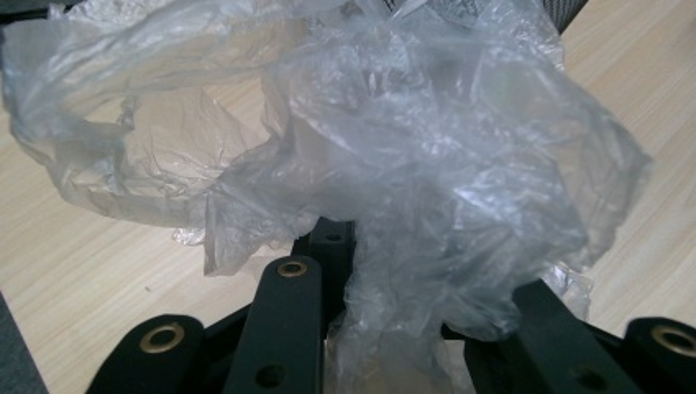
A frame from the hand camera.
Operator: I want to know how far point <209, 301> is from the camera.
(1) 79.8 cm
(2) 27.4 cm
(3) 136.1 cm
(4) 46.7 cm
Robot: 2
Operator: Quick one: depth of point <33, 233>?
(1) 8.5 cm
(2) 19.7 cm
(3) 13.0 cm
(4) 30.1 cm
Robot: 4
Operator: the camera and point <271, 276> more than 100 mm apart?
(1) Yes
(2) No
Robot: 2
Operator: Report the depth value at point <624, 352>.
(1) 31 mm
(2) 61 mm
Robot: 2
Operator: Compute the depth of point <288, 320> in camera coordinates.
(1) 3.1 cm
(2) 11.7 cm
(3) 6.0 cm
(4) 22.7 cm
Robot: 3
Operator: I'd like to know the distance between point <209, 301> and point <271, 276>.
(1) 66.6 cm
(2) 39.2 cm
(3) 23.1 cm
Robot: 3
